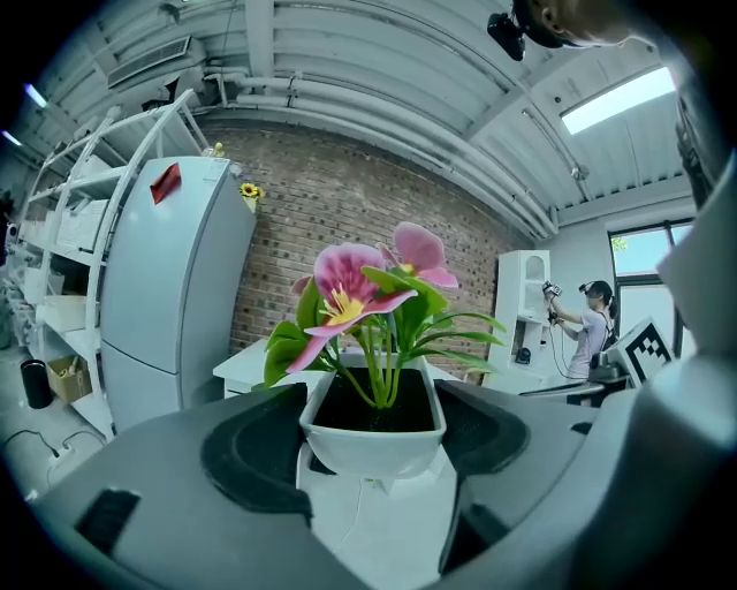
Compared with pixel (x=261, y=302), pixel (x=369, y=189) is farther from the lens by twenty-six centimetres.
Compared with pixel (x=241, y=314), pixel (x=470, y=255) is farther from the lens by fifty-eight centimetres.
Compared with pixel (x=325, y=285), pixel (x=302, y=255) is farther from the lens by one hundred five centimetres.
